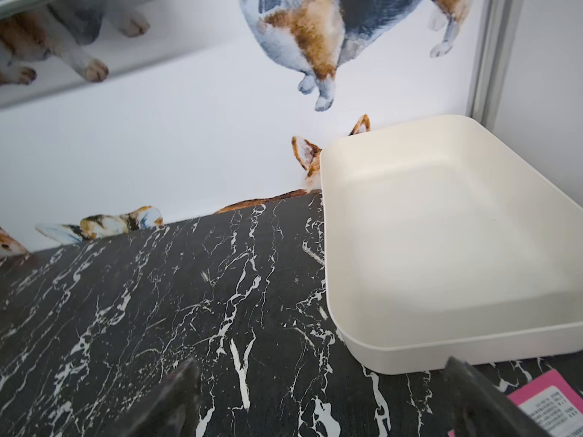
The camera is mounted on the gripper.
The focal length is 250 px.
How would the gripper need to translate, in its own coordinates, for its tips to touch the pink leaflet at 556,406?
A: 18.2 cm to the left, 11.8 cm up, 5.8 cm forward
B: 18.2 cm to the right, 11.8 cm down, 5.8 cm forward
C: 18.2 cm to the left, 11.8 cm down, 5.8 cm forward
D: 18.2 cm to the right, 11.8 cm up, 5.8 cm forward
B
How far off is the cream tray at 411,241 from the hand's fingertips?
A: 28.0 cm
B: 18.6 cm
A
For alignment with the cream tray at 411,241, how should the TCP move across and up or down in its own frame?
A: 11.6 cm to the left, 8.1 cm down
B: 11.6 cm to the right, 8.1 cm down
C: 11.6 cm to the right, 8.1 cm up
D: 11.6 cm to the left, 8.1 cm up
B
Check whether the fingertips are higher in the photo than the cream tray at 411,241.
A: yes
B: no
B
